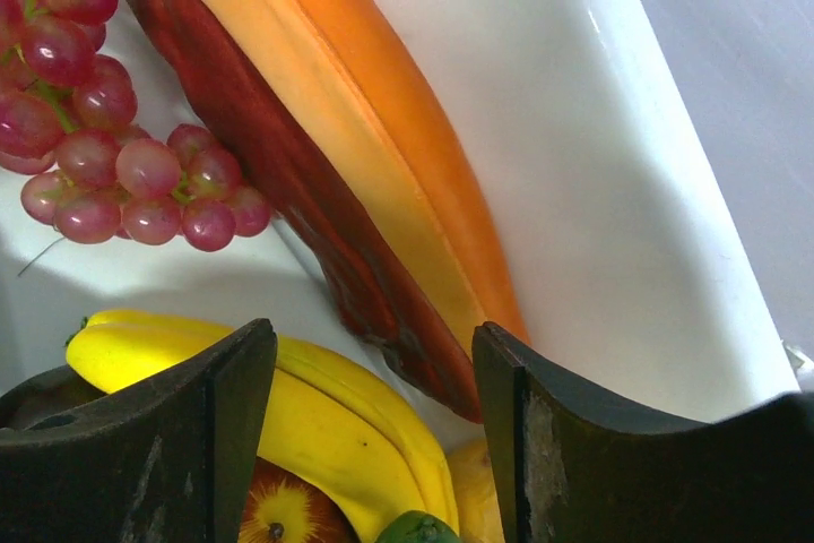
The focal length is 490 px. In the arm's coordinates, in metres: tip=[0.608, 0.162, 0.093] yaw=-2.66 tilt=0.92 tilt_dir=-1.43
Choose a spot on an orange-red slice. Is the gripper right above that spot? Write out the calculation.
Orange-red slice: at (338, 243)
Spot straight below the gripper: (310, 307)
Offset right in the picture ~ -0.002 m
Offset up in the picture ~ 0.027 m
Picture right, in the arm's axes = (cos(yaw), sin(yaw)) = (cos(-2.66), sin(-2.66)) = (-0.886, -0.463)
Picture up, in the arm's axes = (-sin(yaw), cos(yaw)) = (0.463, -0.886)
Move = offset right * picture right + offset up * picture up = -0.002 * (-0.886, -0.463) + 0.027 * (0.463, -0.886) = (0.014, -0.023) m
Goal = tip + move = (0.608, 0.162) + (0.014, -0.023) = (0.622, 0.139) m
Length of the move = sqrt(0.014**2 + (-0.023)**2) = 0.027 m
Lined up (within 0.02 m)? 0.027 >= 0.02, so no
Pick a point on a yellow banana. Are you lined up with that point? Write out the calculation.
Yellow banana: at (344, 396)
Spot straight below the gripper: (310, 307)
Offset right in the picture ~ -0.005 m, ignoring height (the point only appears right of the landing spot because of the viewpoint)
Offset up in the picture ~ -0.023 m
Picture right, in the arm's axes = (cos(yaw), sin(yaw)) = (cos(-2.66), sin(-2.66)) = (-0.886, -0.463)
Picture up, in the arm's axes = (-sin(yaw), cos(yaw)) = (0.463, -0.886)
Move = offset right * picture right + offset up * picture up = -0.005 * (-0.886, -0.463) + (-0.023) * (0.463, -0.886) = (-0.006, 0.023) m
Goal = tip + move = (0.608, 0.162) + (-0.006, 0.023) = (0.602, 0.185) m
Length of the move = sqrt((-0.006)**2 + 0.023**2) = 0.024 m
Lined up (within 0.02 m)? 0.024 >= 0.02, so no
